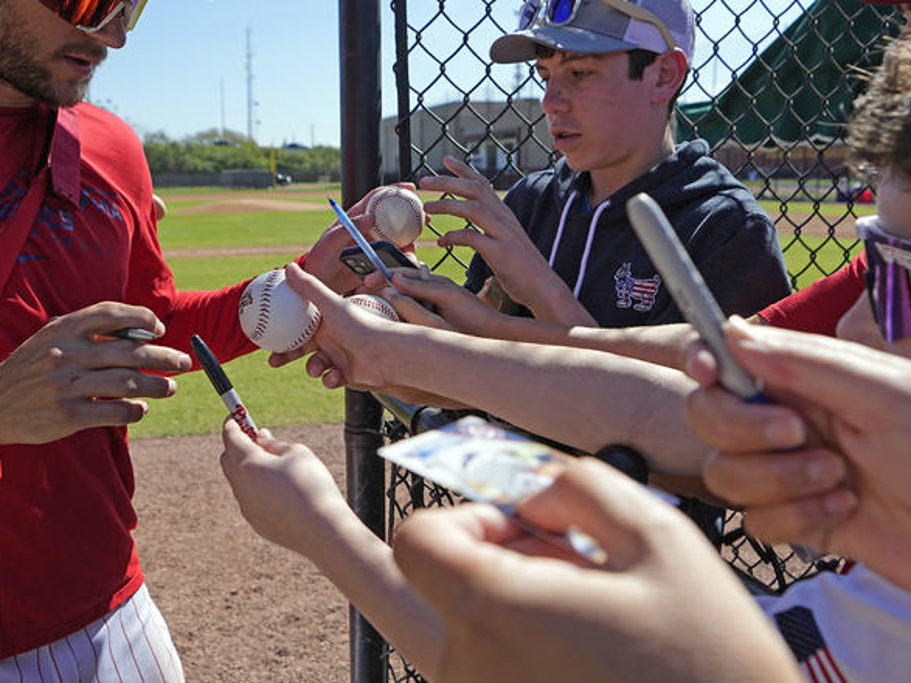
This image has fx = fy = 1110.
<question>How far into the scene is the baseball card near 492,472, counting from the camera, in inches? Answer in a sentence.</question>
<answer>In camera coordinates, the baseball card near 492,472 has a depth of 12.4 in.</answer>
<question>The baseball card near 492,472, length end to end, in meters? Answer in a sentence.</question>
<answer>In real life, the baseball card near 492,472 is about 0.085 m long.</answer>
